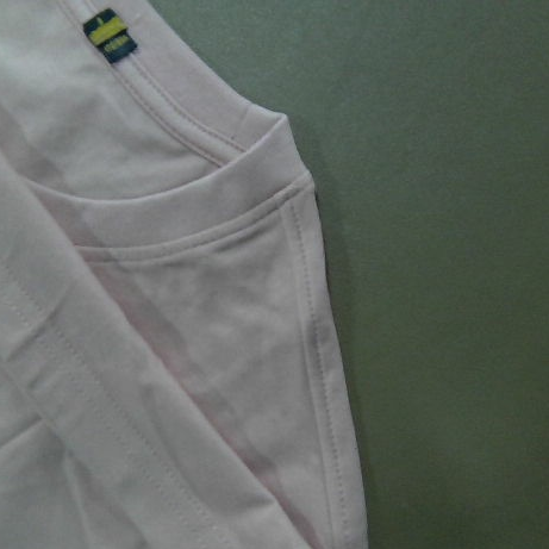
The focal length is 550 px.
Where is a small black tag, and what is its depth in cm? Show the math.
Position in the image: (104, 29)
Edges: (97, 45), (124, 24)
Size in the image = sqrt((124 - 97)^2 + (45 - 24)^2) = 34 px
True size: about 1.1 cm
Depth = focal length * true size / size in the image = 550 * 1.1 / 34 = 17.8 cm
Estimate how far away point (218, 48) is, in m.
0.181
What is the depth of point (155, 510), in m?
0.179
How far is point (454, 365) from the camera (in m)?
0.175
